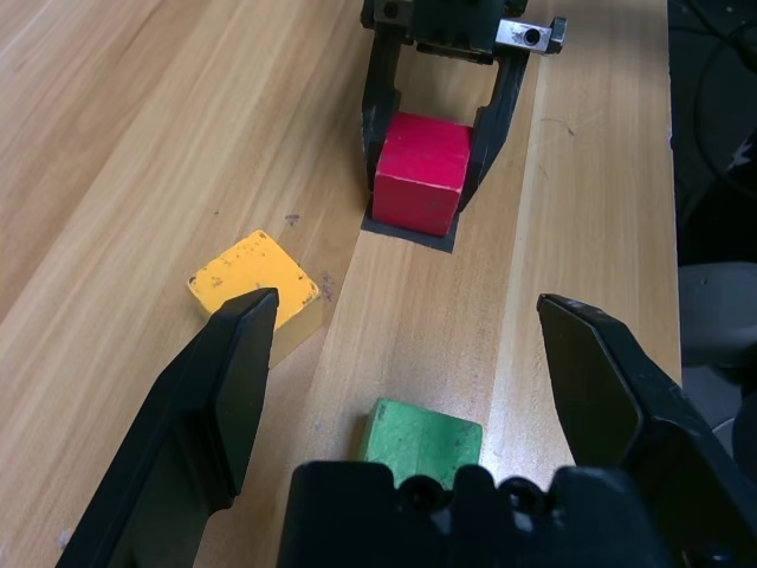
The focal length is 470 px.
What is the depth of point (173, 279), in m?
0.218
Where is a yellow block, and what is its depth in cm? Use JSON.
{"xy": [256, 263], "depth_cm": 18.4}
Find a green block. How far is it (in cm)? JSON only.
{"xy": [416, 440], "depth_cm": 16.0}
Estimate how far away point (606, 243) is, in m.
0.251
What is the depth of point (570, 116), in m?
0.289
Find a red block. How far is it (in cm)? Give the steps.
Location: (419, 180)
Edge pixels: (408, 229), (432, 118)
Size in pixels = √((432 − 408)² + (229 − 118)²) = 114 px
True size ≈ 5.4 cm
Depth = focal length × true size ÷ size in pixels = 470 × 5.4 ÷ 114 = 22.3 cm
